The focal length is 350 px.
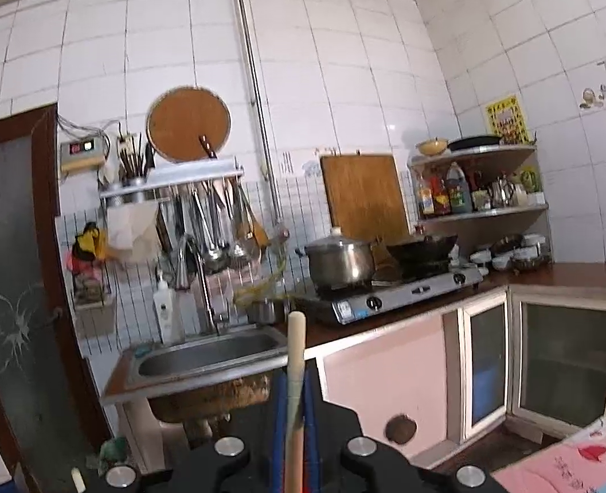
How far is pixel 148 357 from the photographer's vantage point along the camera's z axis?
1100 mm

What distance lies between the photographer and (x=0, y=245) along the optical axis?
1116mm

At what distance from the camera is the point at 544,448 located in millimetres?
1113

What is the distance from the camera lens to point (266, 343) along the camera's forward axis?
3.634 ft

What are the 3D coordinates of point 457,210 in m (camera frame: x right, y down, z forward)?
(0.821, -0.207, 1.759)

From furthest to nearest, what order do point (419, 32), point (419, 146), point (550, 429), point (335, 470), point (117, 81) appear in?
point (419, 32) > point (419, 146) > point (117, 81) > point (550, 429) > point (335, 470)

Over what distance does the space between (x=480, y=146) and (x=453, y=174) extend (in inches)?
8.75

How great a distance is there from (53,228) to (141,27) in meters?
1.06

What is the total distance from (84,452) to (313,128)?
1890 mm

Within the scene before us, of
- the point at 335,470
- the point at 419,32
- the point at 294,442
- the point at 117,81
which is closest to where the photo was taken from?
the point at 335,470

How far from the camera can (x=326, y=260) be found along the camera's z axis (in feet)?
4.10

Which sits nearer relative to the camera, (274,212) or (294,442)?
(294,442)

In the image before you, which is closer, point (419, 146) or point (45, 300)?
point (45, 300)

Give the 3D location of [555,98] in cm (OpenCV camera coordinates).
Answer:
(132.7, -82.4, 139.5)

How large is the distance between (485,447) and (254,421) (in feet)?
5.54

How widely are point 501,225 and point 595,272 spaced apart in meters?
0.74

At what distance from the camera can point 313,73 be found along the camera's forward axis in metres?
1.71

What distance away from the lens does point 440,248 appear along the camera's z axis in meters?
1.36

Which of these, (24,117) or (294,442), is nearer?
(294,442)

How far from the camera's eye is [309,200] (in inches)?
64.53

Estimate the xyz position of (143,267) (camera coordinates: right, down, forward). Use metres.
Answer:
(-0.653, 0.076, 1.342)

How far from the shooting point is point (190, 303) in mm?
1371

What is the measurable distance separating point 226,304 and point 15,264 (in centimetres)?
96.8
